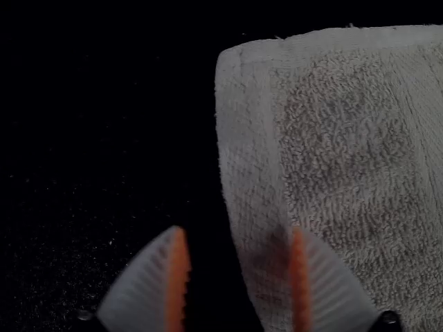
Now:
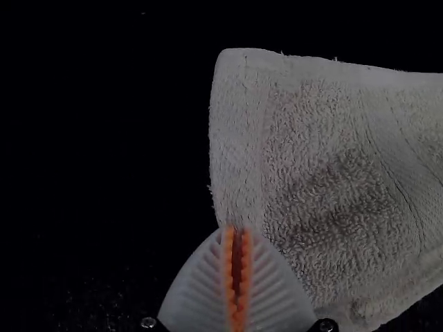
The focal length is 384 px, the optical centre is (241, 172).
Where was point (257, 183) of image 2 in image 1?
moved
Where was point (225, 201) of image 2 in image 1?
moved
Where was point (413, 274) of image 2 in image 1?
out of view
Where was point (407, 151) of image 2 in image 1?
out of view
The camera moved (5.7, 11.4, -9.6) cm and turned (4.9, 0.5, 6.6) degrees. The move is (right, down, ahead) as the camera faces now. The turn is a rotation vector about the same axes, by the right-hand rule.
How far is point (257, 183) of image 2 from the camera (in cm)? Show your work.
In image 1: it moved, so can't triangulate
Depth by eye ≈ 15.2 cm
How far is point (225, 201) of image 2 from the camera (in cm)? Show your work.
In image 1: it moved, so can't triangulate
Depth by eye ≈ 15.0 cm
